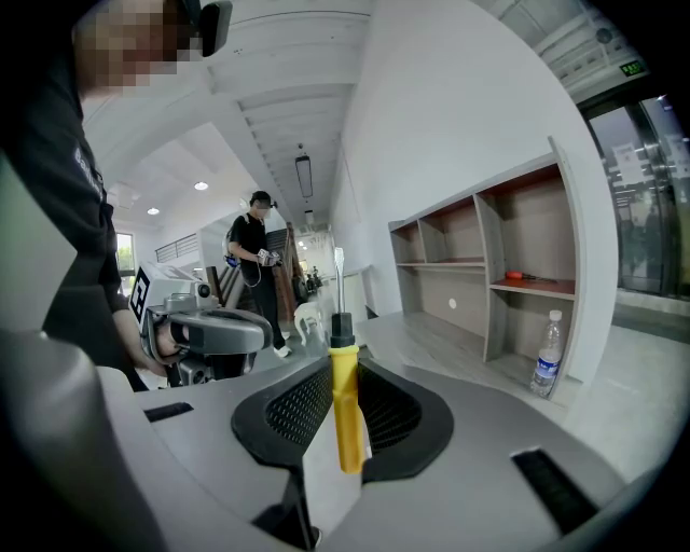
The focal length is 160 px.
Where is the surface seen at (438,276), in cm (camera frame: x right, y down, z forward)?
(47.9, 0.4, 78.2)

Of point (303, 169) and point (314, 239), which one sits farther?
point (314, 239)

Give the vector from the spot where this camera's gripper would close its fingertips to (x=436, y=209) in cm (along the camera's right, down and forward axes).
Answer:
(34.0, -29.9, 42.9)

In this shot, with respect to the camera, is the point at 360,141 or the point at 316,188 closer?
the point at 360,141

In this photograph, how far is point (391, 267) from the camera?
1.34m

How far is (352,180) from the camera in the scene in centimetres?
181.1

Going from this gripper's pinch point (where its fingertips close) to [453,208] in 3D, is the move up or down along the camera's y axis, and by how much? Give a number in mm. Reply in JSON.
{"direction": "up", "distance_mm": 311}

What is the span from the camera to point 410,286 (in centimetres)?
99.6

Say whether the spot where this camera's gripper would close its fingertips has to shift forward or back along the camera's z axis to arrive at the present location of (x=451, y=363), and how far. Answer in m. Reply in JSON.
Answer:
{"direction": "forward", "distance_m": 0.357}

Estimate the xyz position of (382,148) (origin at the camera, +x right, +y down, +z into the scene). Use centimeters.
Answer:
(26.0, -92.5, 98.8)

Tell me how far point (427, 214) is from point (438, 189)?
0.18m

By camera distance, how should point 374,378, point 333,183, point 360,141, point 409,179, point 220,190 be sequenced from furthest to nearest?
point 220,190, point 333,183, point 360,141, point 409,179, point 374,378

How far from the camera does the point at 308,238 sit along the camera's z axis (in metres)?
3.92

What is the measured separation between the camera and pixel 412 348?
0.62m

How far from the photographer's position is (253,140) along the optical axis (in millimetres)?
1354

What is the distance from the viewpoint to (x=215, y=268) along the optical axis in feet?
7.64

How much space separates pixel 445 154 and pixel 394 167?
0.46m

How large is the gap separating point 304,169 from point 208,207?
11.269ft

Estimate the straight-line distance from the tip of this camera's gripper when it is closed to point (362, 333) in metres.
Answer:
0.82

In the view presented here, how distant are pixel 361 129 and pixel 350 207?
3.283 ft

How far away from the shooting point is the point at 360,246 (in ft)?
6.83

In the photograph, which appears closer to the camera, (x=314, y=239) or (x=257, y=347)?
(x=257, y=347)

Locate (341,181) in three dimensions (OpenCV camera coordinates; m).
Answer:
(-0.076, -1.443, 2.288)

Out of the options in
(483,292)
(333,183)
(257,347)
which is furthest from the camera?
(333,183)

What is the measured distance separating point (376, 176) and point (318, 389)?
1.45 metres

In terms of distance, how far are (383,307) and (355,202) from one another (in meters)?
1.30

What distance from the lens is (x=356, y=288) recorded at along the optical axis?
1461 mm
